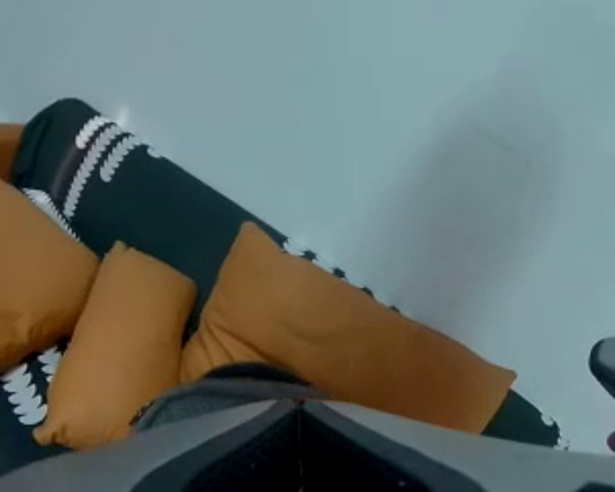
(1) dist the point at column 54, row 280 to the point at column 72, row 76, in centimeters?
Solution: Best guess: 67.6 centimeters.
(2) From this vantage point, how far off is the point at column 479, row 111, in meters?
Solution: That's 0.499 meters.
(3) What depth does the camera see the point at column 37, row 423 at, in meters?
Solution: Maybe 0.298 meters.
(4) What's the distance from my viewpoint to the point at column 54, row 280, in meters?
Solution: 0.397 meters, roughly.
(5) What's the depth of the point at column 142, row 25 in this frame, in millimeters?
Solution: It's roughly 618 millimeters from the lens.
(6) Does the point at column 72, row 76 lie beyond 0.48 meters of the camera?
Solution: yes
